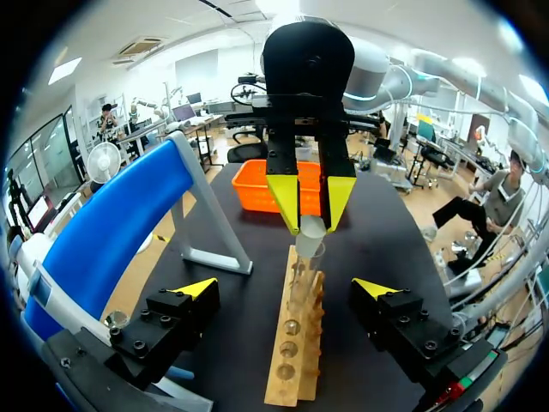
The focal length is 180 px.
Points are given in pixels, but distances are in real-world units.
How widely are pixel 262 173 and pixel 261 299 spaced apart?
0.38m

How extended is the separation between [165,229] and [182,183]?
175.0cm

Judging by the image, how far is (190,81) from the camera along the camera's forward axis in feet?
13.03

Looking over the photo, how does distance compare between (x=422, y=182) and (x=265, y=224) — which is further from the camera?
(x=422, y=182)

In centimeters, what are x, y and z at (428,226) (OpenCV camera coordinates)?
(145.6, 11.4, 139.7)

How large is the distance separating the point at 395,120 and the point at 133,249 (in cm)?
268.4

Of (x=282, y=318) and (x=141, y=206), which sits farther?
(x=282, y=318)

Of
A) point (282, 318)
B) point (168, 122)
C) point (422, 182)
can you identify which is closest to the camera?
point (282, 318)

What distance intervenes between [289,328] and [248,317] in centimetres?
11.5

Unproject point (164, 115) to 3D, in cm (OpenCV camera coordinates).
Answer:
(-169.2, -141.7, 189.9)

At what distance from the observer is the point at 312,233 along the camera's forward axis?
115 millimetres

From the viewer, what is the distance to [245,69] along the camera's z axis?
3.75 meters

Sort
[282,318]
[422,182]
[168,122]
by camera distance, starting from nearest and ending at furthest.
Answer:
1. [282,318]
2. [168,122]
3. [422,182]

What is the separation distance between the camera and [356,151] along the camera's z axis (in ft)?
10.12

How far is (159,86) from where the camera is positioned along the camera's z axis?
354.9 cm

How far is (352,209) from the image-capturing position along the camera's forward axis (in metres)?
0.51

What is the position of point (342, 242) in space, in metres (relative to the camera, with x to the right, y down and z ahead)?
(0.141, 0.065, 0.412)

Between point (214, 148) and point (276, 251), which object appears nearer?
point (276, 251)

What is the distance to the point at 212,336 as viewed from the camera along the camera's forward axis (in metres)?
0.24

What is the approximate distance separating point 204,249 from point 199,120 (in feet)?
6.18

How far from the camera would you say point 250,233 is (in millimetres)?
431

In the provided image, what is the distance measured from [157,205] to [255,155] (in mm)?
1600

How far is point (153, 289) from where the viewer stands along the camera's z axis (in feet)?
0.96
